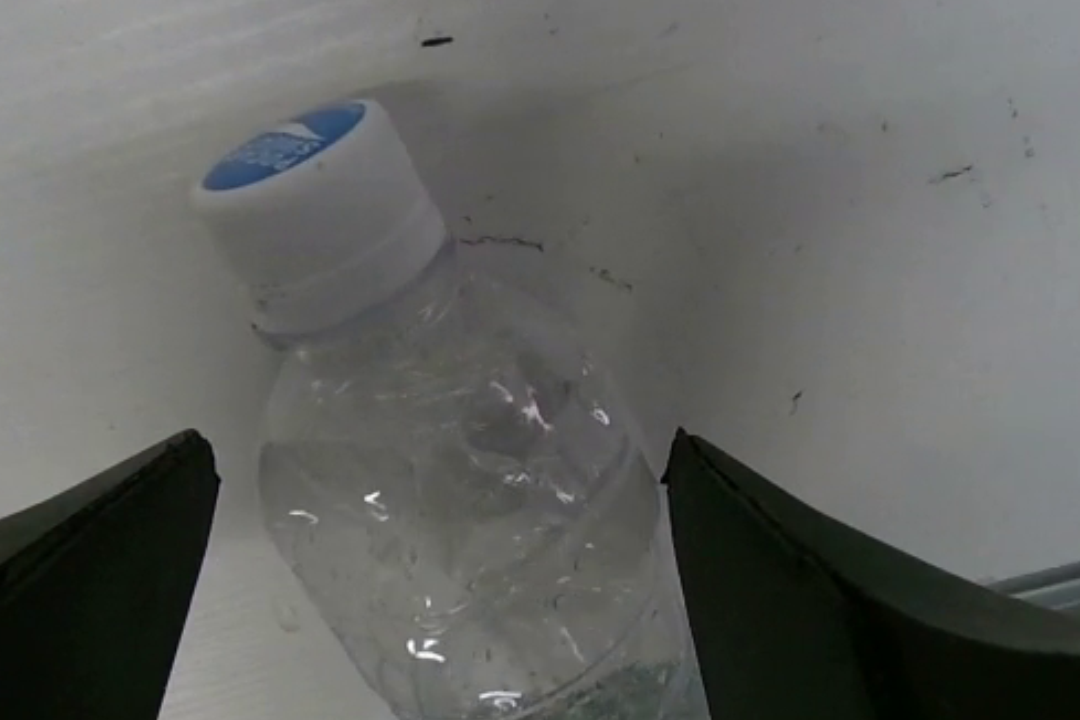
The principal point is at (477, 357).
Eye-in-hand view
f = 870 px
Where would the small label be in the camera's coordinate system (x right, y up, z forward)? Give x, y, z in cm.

(-3.1, 3.3, 13.7)

